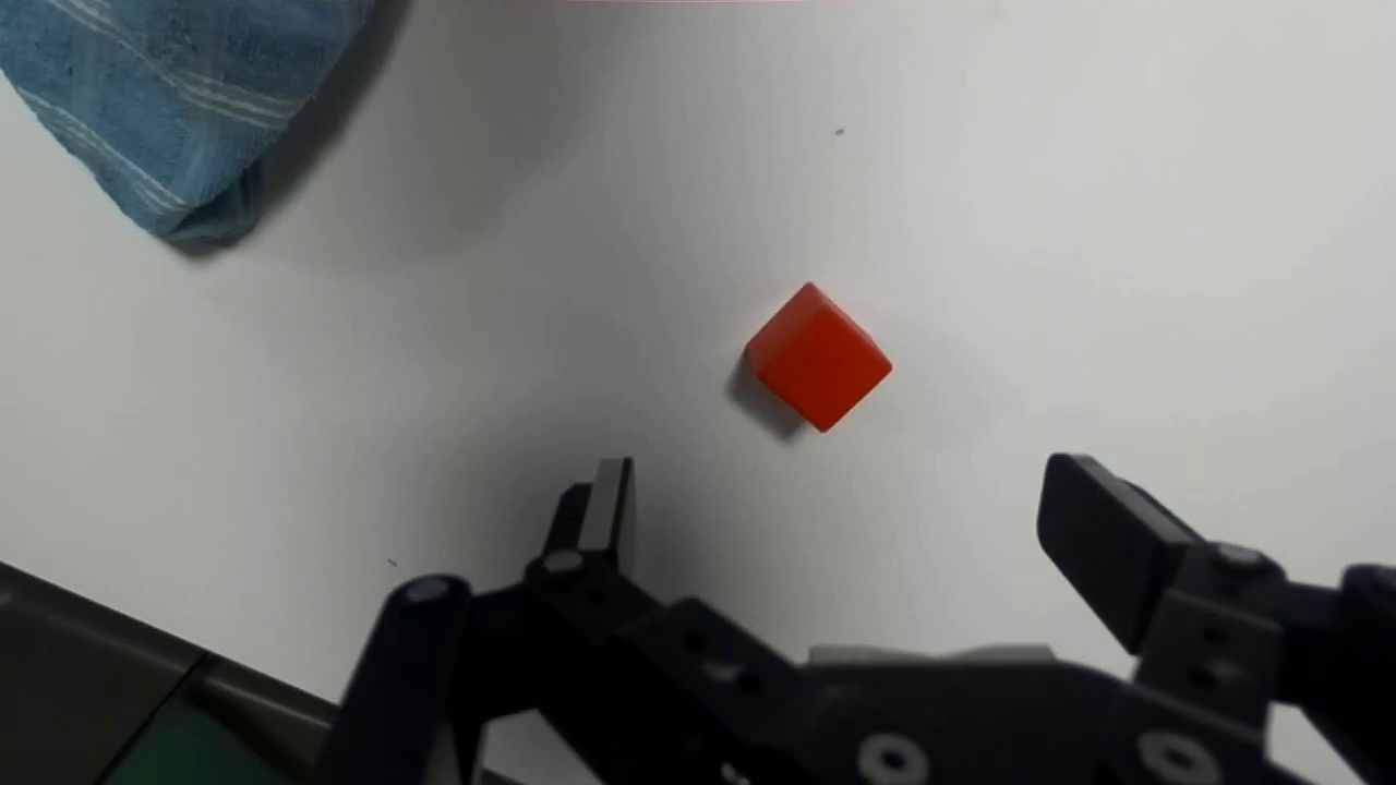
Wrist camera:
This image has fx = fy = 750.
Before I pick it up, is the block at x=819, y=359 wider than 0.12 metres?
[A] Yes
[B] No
B
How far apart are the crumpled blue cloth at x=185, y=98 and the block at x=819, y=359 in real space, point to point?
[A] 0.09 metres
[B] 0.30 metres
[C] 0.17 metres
B
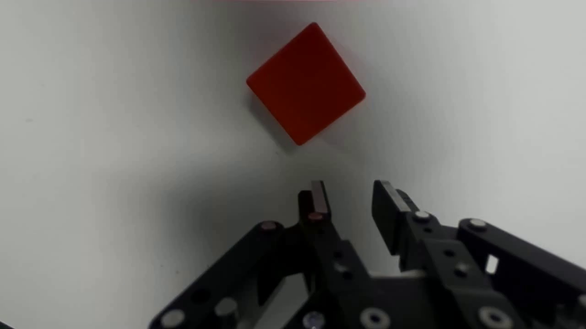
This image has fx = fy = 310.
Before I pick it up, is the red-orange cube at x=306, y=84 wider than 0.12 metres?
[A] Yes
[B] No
B
